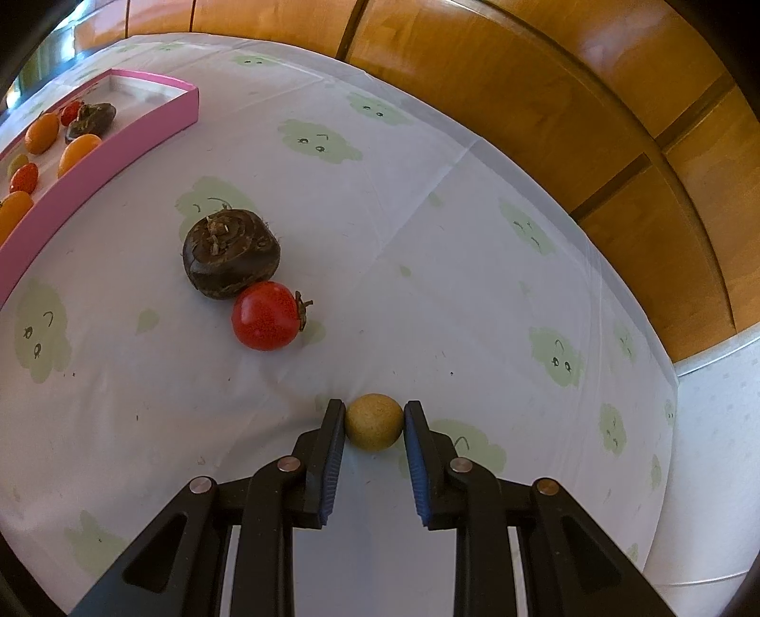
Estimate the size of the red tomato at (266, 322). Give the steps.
Actual size ≈ 2.8 cm
Edges: (257, 350), (280, 283)
Size in the image = √((280 − 257)² + (350 − 283)²) = 71 px
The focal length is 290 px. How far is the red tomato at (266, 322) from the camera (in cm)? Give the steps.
Depth = focal length × actual size / size in the image = 290 × 2.8 / 71 = 11.4 cm
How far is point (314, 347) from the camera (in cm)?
12.7
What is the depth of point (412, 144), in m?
0.21
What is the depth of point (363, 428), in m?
0.11
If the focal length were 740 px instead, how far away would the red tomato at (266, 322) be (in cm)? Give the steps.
Depth = focal length × actual size / size in the image = 740 × 2.8 / 71 = 29.2 cm
